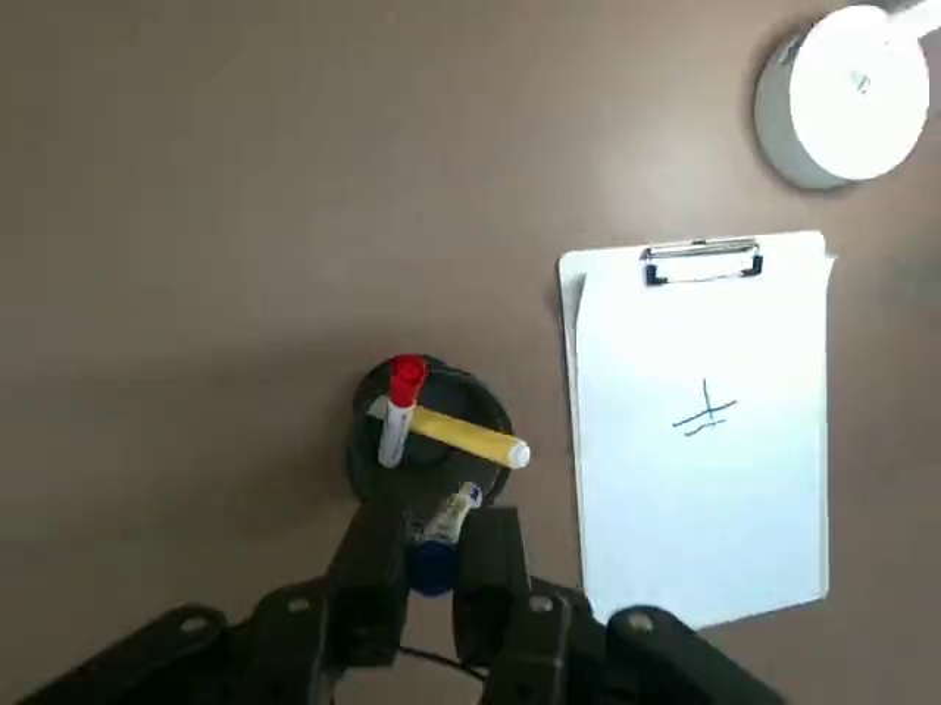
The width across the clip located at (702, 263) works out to 30 millimetres.
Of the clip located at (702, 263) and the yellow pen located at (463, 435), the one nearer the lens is the yellow pen.
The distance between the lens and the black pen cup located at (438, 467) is 393 millimetres.
